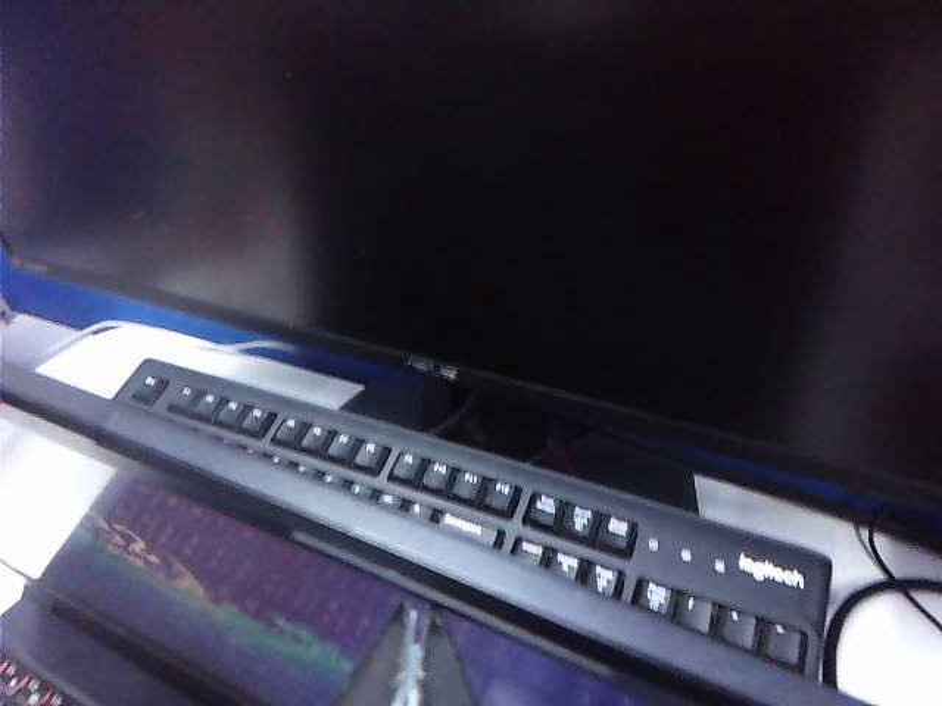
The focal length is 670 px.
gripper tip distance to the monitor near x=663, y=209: 6.9in
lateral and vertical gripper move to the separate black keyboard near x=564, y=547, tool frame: Right 1.9in, down 7.3in
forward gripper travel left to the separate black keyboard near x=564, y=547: 7.1in
